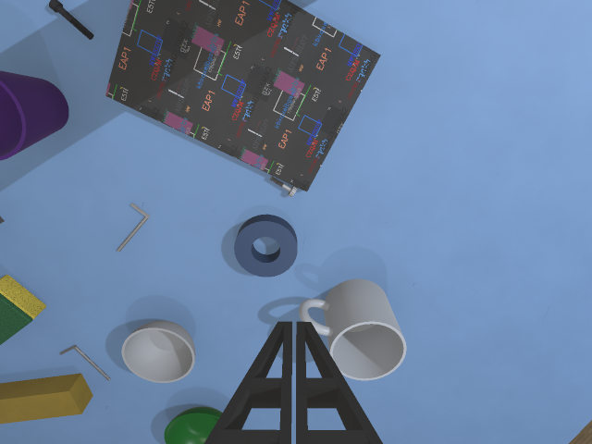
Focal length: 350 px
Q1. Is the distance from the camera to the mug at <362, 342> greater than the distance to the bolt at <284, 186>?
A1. yes

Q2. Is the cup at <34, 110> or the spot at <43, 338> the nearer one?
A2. The cup at <34, 110> is closest.

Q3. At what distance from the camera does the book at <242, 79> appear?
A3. Approximately 12.6in.

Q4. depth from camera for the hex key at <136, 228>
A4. 15.3in from the camera.

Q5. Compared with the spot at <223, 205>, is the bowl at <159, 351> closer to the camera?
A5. no

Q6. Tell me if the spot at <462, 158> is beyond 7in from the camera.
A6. yes

